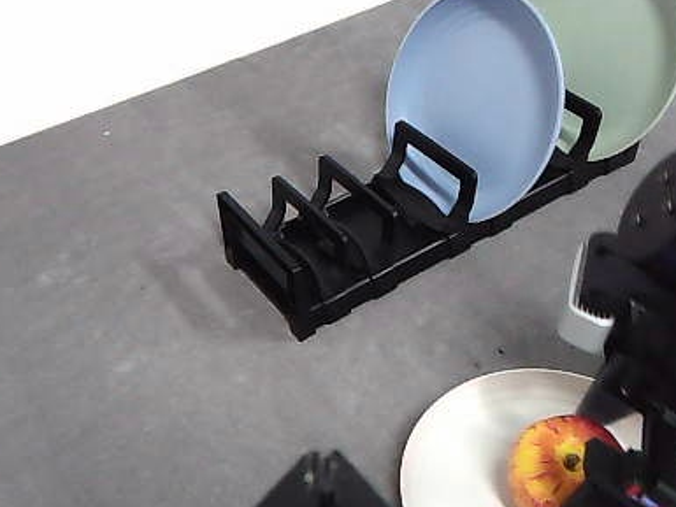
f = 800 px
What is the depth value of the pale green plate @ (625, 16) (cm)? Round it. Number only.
74
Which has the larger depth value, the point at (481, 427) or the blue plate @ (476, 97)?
blue plate @ (476, 97)
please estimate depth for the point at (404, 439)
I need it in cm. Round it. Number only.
57
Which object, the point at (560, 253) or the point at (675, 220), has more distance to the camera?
point at (560, 253)
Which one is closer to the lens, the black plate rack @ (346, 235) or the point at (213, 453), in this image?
point at (213, 453)
